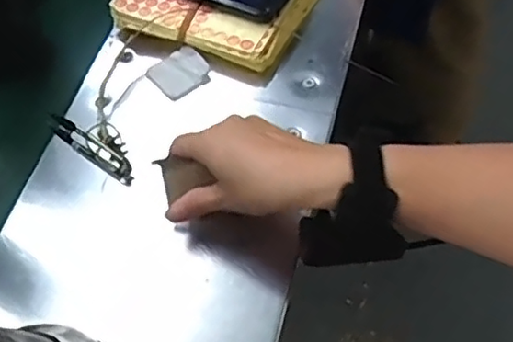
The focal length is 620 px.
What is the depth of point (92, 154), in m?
0.540
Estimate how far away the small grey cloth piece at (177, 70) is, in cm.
59.2
